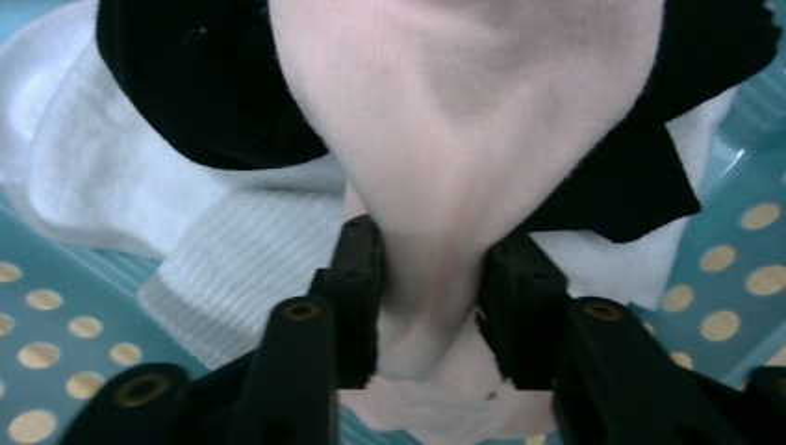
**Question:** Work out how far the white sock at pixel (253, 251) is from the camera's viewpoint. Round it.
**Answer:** About 5 in.

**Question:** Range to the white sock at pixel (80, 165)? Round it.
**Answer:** About 5 in.

